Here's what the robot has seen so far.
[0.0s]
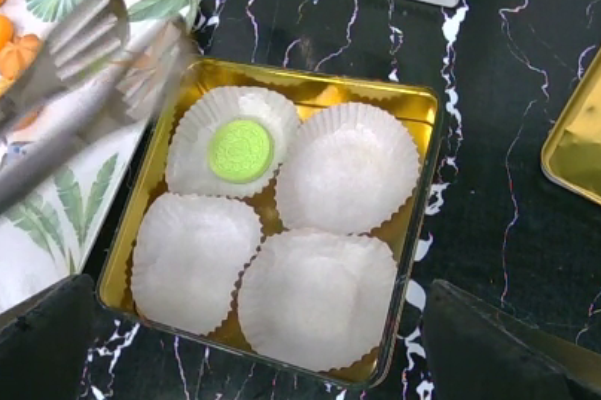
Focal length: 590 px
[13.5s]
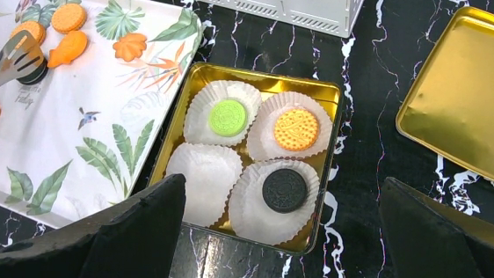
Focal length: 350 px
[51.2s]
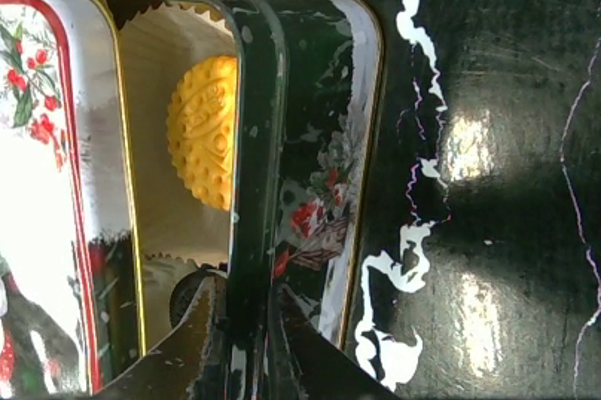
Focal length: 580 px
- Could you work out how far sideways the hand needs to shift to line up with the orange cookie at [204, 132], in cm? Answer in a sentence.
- The left/right gap between the gripper fingers and the orange cookie at [204, 132] measures 1.4 centimeters left.
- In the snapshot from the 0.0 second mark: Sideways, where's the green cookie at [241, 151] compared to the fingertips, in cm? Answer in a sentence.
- Measured left/right from the fingertips, the green cookie at [241, 151] sits 0.8 centimeters left.
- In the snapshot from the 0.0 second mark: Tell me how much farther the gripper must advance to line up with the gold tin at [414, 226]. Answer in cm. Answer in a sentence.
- Depth-wise, along the approach, the gold tin at [414, 226] lies in front of the fingers by 11.7 centimeters.
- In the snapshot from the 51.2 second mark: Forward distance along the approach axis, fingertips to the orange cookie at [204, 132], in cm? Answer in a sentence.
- Projected onto the approach axis, the distance from the fingertips to the orange cookie at [204, 132] comes to 4.9 centimeters.
